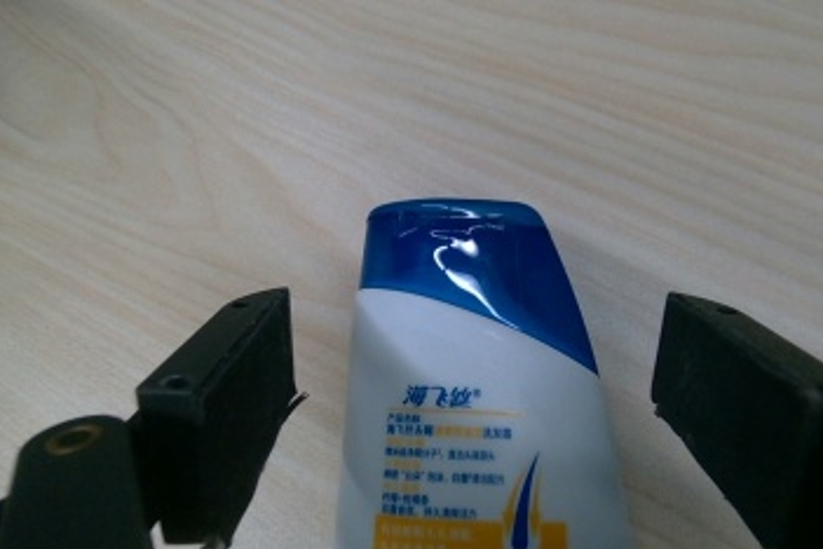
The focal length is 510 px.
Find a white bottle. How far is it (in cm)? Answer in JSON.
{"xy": [481, 479], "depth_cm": 9.2}
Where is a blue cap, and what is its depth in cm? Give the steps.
Location: (463, 252)
Opposite edges: (368, 218), (573, 293)
Apparent size = √((573 − 368)² + (293 − 218)²) = 218 px
Real size ≈ 4.7 cm
Depth = focal length × real size / apparent size = 510 × 4.7 / 218 = 11.0 cm
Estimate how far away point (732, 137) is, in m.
0.145
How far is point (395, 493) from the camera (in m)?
0.092
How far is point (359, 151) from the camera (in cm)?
15.3
